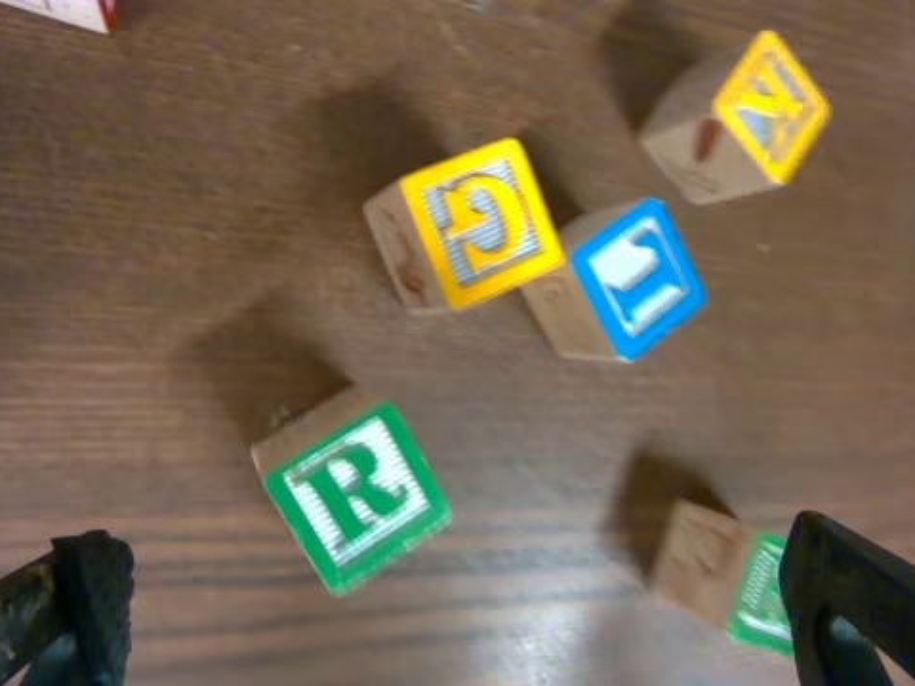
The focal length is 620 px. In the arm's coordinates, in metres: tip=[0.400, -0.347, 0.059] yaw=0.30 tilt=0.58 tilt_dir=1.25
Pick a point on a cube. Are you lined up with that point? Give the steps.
Cube: at (738, 117)
Spot straight below the gripper: (371, 508)
Offset right in the picture ≈ 0.098 m
Offset up in the picture ≈ 0.095 m
Picture right, in the arm's axes = (cos(yaw), sin(yaw)) = (cos(0.30), sin(0.30)) = (0.955, 0.296)
Picture up, in the arm's axes = (-sin(yaw), cos(yaw)) = (-0.296, 0.955)
Move = offset right · picture right + offset up · picture up = 0.098 · (0.955, 0.296) + 0.095 · (-0.296, 0.955) = (0.065, 0.120) m
Goal = tip + move = (0.400, -0.347) + (0.065, 0.120) = (0.465, -0.227) m
Length of the move = √(0.065² + 0.120²) = 0.136 m
Lined up (within 0.02 m)? 0.136 ≥ 0.02, so no
